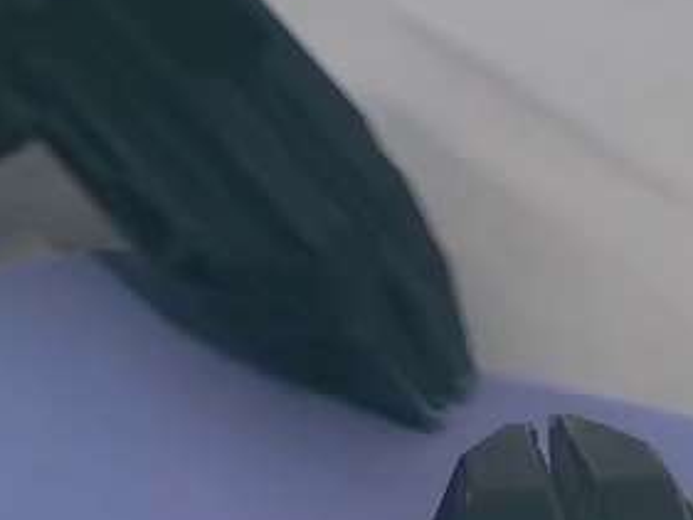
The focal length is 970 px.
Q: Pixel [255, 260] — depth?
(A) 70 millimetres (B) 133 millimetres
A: B
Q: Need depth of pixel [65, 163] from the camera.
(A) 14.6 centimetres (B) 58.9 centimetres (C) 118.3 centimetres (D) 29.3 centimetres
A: A
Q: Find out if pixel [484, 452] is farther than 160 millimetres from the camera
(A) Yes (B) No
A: B
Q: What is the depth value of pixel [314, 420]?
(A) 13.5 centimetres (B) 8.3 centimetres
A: A
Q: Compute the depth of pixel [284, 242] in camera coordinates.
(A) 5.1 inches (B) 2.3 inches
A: A
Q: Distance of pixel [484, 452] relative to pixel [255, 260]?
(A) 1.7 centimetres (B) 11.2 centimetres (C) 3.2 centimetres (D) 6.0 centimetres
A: D
